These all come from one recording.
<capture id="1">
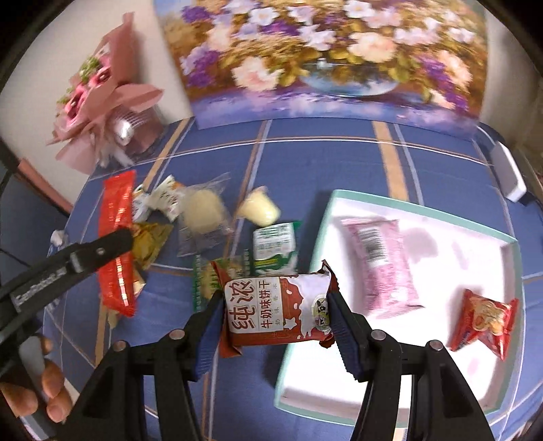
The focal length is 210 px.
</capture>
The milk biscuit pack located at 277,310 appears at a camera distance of eleven centimetres.
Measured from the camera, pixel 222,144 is thirty-four centimetres away.
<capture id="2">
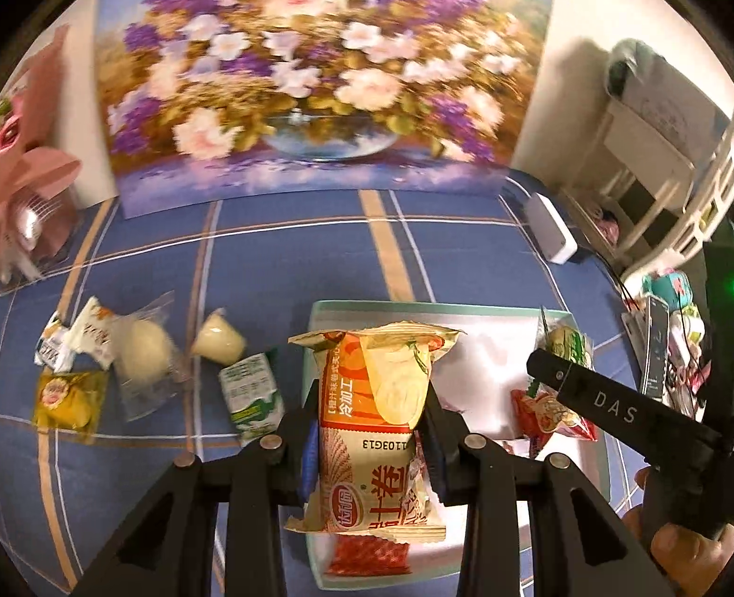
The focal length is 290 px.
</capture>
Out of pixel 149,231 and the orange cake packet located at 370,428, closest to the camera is the orange cake packet located at 370,428.
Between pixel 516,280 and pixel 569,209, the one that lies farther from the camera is pixel 569,209.
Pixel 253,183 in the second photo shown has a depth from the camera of thirty-three centimetres.
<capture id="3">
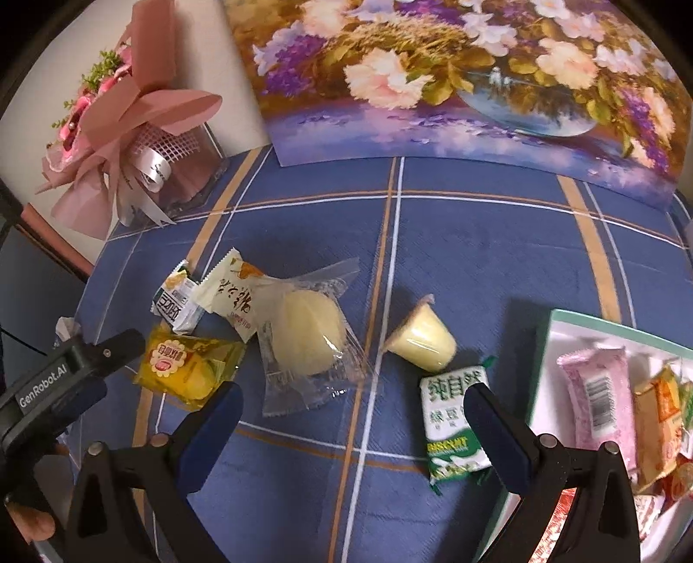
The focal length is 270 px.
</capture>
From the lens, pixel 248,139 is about thirty-five centimetres away.
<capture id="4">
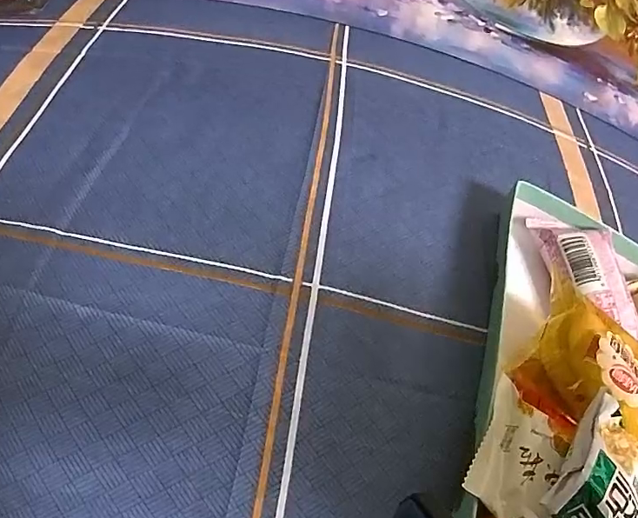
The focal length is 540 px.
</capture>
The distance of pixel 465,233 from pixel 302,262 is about eleven centimetres.
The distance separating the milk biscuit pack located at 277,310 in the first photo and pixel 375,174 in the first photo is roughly twenty-four centimetres.
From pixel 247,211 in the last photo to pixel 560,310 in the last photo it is eighteen centimetres.
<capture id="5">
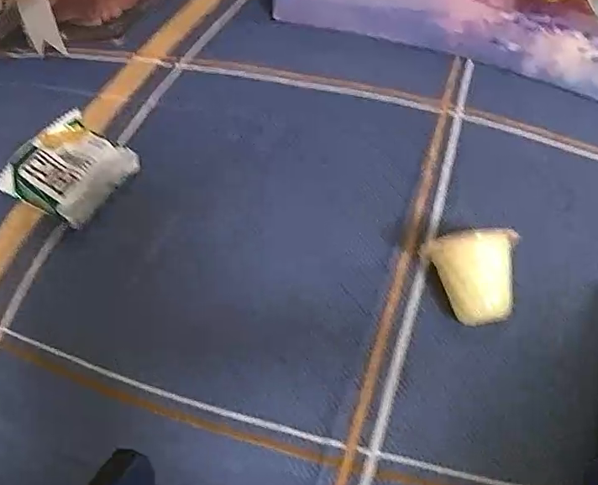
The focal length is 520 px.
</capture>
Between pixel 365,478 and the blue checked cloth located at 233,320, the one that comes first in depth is pixel 365,478.
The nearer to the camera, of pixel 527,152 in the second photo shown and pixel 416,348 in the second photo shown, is pixel 416,348 in the second photo shown.
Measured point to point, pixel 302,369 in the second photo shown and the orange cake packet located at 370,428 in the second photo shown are sixteen centimetres apart.
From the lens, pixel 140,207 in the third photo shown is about twenty-five centimetres away.
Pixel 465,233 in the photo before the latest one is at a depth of thirty-three centimetres.
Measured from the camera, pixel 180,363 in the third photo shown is eighteen centimetres away.
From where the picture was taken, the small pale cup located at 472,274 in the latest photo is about twenty-one centimetres away.
